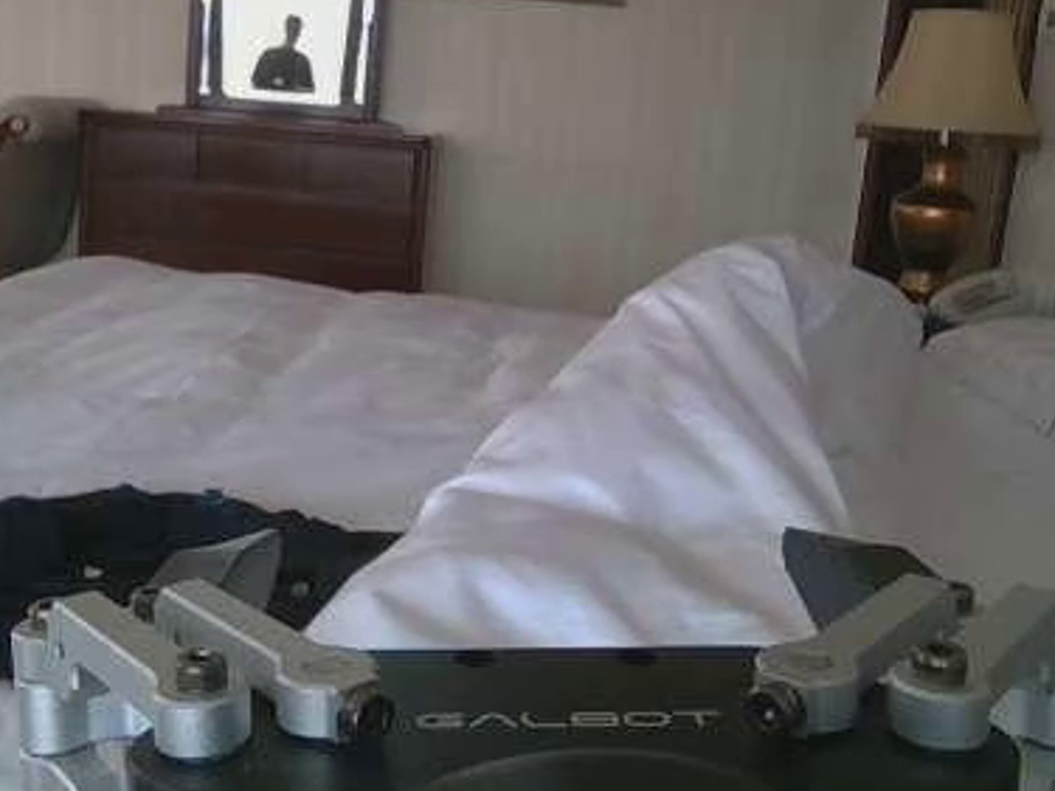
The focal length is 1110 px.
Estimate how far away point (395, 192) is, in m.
3.62
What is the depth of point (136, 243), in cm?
366.1
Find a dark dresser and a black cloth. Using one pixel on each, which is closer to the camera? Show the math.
Dark dresser: pixel (316, 201), depth ≈ 362.9 cm
Black cloth: pixel (105, 539), depth ≈ 88.2 cm
Comparison: 88.2 < 362.9
Answer: black cloth
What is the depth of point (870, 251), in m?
3.95
